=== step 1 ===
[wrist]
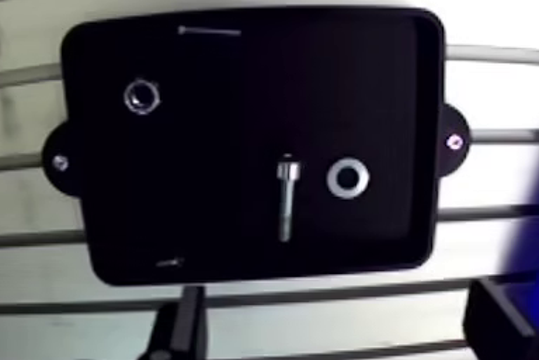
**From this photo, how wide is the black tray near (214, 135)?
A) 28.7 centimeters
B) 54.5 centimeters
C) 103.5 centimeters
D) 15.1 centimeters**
D) 15.1 centimeters

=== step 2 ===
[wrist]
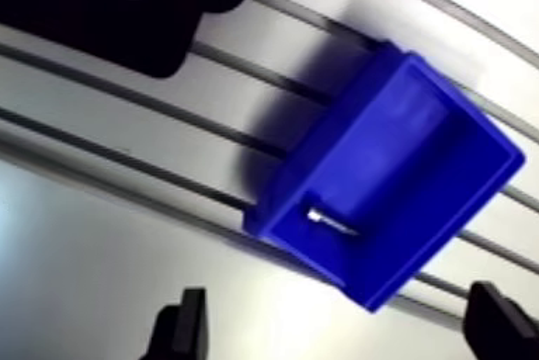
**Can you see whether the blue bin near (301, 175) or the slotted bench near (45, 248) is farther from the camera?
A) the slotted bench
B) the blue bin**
A) the slotted bench

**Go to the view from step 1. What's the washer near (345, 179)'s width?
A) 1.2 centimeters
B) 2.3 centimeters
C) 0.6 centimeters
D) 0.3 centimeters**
B) 2.3 centimeters

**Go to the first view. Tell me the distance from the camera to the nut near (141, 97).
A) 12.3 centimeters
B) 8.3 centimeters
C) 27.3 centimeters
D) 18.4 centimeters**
C) 27.3 centimeters

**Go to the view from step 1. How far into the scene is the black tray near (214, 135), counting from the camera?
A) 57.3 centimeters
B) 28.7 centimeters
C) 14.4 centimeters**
B) 28.7 centimeters

